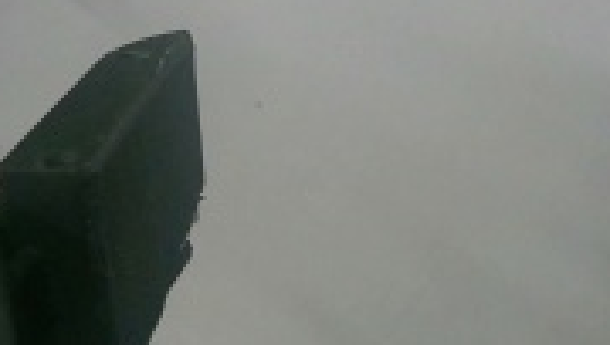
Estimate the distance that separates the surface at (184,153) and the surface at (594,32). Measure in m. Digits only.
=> 0.184
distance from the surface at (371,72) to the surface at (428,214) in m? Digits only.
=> 0.055
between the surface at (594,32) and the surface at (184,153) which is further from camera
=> surface at (594,32)
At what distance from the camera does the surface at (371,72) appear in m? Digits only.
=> 0.237
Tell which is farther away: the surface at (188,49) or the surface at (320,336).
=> surface at (320,336)
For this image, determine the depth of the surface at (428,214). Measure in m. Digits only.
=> 0.206
